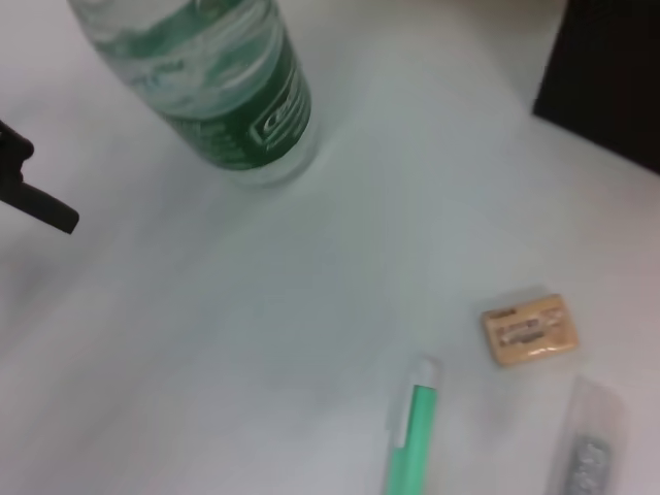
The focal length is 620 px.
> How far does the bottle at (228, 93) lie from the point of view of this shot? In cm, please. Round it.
around 21 cm
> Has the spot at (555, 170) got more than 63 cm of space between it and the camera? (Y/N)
N
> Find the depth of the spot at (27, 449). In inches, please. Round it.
around 11 in
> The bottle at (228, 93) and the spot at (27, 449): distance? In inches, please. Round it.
around 7 in
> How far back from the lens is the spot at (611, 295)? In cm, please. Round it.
around 26 cm
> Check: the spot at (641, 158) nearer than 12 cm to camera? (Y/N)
N
